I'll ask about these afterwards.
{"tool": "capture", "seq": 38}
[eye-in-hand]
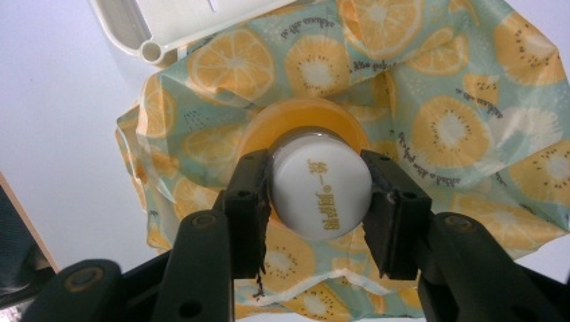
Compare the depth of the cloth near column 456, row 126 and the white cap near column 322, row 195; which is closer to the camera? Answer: The white cap
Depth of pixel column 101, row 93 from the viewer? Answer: 23.3 centimetres
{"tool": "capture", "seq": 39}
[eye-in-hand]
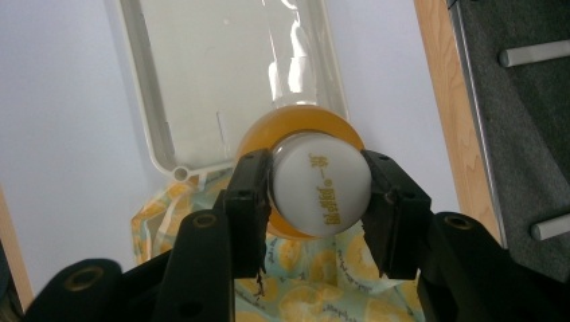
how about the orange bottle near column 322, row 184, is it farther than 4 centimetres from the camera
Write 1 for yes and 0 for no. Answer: 1
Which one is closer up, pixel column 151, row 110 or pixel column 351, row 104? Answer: Pixel column 151, row 110
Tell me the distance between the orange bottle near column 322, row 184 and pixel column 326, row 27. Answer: 27.5 centimetres
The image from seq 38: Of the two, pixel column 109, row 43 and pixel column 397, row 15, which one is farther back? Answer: Pixel column 109, row 43
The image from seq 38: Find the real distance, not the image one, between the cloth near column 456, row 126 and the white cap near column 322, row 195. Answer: 13.8 centimetres
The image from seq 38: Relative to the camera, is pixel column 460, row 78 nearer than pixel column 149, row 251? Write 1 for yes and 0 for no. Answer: 1
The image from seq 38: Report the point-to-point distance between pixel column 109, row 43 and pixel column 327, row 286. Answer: 24.7 centimetres
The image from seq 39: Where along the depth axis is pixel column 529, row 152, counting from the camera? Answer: 119.6 centimetres
